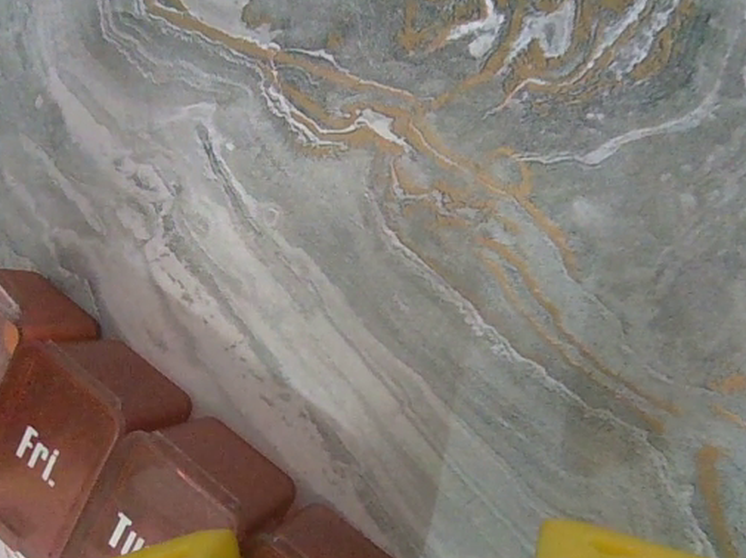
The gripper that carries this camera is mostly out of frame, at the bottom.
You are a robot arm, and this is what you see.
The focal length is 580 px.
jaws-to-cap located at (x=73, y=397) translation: left: 5.7 centimetres, then up: 1.7 centimetres, then forward: 2.0 centimetres
